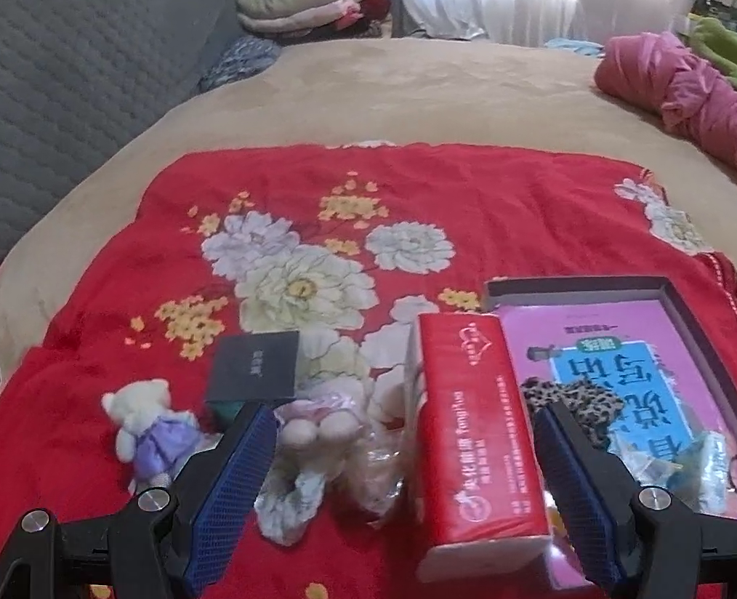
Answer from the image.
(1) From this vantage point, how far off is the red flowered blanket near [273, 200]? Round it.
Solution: 65 centimeters
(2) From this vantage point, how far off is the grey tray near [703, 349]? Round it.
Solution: 36 centimeters
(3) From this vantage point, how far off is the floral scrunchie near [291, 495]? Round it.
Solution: 29 centimeters
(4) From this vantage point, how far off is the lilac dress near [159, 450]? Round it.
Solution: 30 centimeters
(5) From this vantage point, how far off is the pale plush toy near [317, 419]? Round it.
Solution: 29 centimeters
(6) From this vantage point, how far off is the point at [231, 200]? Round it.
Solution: 65 centimeters
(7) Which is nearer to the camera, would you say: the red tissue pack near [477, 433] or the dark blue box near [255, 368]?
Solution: the red tissue pack
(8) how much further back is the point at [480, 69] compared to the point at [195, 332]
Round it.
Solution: 79 centimeters
